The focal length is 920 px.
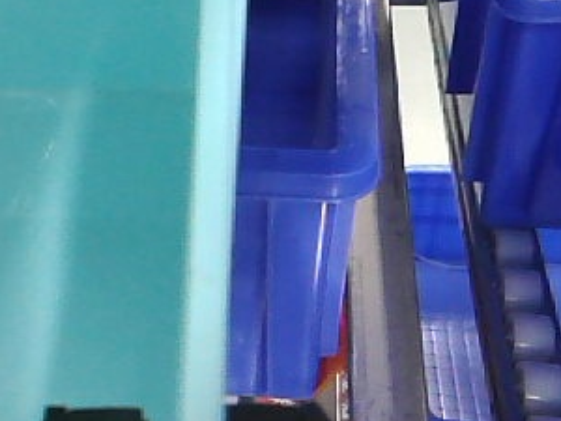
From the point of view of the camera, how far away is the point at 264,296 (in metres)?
0.44

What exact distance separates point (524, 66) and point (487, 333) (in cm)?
15.6

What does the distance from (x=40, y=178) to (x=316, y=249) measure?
20.6 centimetres

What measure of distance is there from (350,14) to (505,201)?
20.9cm

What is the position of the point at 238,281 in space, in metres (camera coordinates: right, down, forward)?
(-0.020, 0.033, 0.435)

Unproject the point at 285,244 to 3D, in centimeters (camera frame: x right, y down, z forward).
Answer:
(0.2, 1.5, 40.5)

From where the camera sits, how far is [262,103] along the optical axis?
669mm

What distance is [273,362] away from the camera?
473 millimetres

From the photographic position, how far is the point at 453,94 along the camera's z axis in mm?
731

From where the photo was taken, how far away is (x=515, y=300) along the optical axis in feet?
1.90

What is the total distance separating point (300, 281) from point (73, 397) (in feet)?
0.74

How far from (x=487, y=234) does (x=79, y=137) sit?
0.43 metres

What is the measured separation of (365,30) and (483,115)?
154mm

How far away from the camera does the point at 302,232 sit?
39.8 cm

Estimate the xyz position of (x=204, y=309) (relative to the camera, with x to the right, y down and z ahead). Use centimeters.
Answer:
(-1.1, 1.4, 13.3)

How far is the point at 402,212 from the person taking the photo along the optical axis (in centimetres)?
62.8

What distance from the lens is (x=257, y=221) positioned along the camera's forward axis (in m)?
0.39

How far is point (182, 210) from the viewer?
0.778 feet
